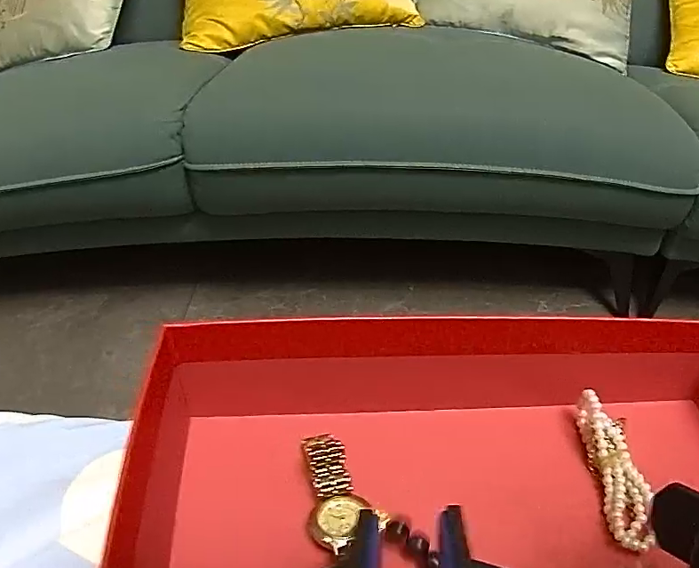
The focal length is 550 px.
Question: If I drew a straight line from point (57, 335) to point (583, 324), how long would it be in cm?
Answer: Roughly 90.4 centimeters

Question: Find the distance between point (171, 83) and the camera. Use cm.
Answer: Roughly 72.1 centimeters

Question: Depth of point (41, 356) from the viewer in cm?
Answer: Roughly 82.7 centimeters

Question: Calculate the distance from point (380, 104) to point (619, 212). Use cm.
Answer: Roughly 34.5 centimeters

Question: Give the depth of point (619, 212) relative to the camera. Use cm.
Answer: Roughly 68.1 centimeters

